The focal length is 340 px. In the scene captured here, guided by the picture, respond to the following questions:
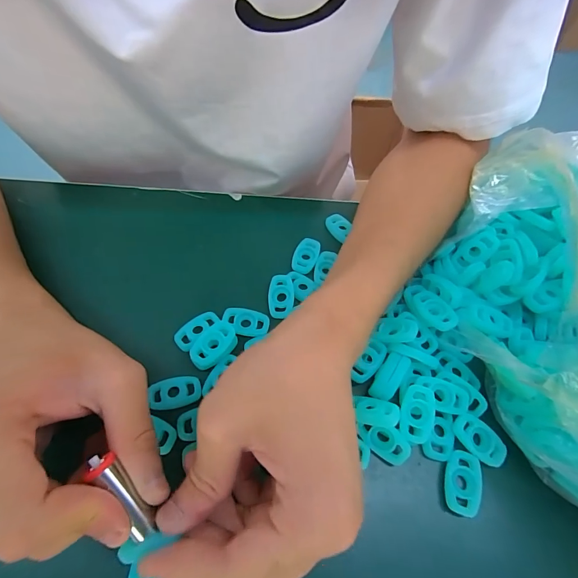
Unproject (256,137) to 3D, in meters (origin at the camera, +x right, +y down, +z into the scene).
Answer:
(-0.024, -0.111, 0.251)

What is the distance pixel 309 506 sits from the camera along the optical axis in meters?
0.123

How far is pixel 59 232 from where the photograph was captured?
284 mm

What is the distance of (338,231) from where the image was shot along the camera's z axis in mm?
285

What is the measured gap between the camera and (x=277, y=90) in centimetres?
22.4

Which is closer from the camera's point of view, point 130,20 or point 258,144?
point 130,20

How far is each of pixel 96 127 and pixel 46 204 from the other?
0.257 feet

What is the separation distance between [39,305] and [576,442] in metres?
0.287

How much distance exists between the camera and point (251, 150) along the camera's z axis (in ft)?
0.857

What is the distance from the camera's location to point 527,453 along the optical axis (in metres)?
0.195

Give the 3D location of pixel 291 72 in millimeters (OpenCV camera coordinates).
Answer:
(1, -135, 216)

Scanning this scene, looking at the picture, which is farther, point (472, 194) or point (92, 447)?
point (472, 194)

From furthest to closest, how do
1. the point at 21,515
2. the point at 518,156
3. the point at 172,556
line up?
the point at 518,156
the point at 172,556
the point at 21,515

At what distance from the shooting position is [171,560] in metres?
0.133

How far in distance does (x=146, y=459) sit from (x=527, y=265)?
25.8 cm

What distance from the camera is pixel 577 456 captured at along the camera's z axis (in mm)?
170

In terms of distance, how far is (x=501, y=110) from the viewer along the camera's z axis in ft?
0.740

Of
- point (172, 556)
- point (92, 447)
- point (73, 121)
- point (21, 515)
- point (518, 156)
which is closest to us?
point (21, 515)

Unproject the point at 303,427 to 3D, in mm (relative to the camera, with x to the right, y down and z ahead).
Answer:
(6, 57, 139)

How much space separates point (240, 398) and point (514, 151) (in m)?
0.230

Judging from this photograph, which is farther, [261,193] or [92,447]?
[261,193]

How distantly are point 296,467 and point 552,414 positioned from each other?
0.141 meters

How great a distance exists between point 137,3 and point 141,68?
0.111ft
